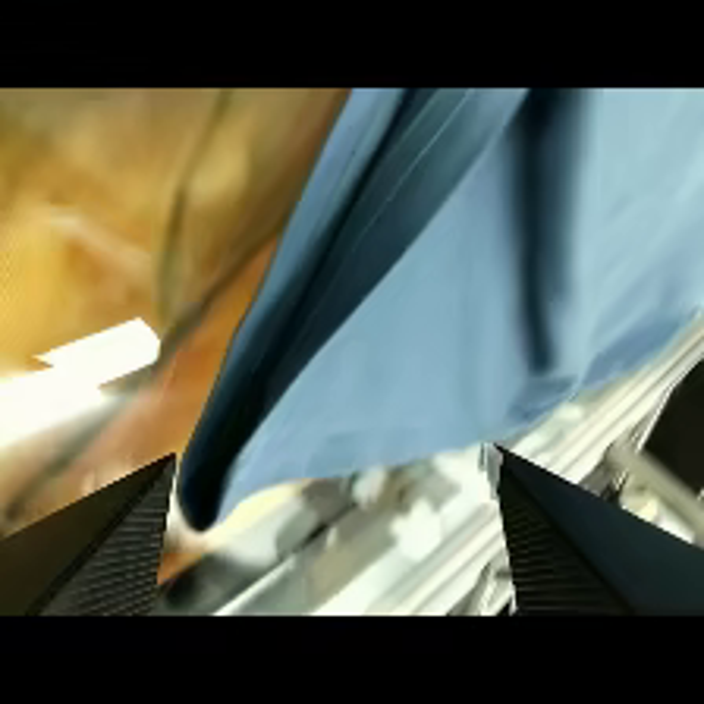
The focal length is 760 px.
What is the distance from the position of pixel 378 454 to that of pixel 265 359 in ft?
0.35

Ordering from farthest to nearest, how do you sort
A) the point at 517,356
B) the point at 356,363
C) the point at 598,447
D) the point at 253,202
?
the point at 598,447
the point at 517,356
the point at 356,363
the point at 253,202

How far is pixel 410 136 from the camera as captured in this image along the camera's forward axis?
217 millimetres

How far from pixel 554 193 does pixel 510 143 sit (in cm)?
4.3

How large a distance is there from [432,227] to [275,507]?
11.8 centimetres

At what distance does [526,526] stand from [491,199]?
193mm

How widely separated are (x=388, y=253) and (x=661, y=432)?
25.75 inches

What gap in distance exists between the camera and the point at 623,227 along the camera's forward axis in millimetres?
370

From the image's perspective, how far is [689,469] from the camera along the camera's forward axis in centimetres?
78.3

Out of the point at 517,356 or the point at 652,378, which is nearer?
the point at 517,356

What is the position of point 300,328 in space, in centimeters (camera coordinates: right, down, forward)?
(-0.9, -1.1, 23.2)

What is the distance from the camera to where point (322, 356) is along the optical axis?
0.808ft

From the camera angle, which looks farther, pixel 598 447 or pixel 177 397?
pixel 598 447

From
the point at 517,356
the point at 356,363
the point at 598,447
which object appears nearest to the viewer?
the point at 356,363

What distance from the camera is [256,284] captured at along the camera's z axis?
205 millimetres

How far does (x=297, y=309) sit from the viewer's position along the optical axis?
0.23 m

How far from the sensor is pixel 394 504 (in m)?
0.37

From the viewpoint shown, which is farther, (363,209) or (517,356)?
(517,356)

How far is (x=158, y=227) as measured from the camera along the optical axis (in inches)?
6.69

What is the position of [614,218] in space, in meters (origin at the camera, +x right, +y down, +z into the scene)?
(0.135, -0.069, 0.355)

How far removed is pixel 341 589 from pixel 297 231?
0.23m

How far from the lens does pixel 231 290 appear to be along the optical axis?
0.20 meters

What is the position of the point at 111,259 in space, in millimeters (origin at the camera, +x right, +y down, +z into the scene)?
(-47, -23, 165)
